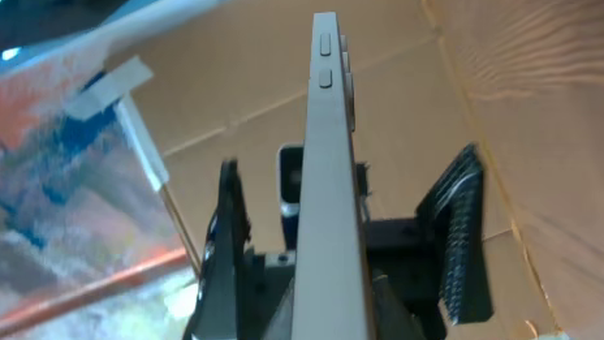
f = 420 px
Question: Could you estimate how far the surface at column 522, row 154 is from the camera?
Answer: 0.563 meters.

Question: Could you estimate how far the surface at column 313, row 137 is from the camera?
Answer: 0.099 meters.

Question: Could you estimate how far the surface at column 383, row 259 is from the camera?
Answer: 0.225 meters.

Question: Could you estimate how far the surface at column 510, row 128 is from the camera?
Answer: 0.568 meters.

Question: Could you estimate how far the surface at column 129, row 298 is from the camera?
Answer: 0.874 meters.

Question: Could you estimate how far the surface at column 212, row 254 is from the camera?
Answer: 0.181 meters.

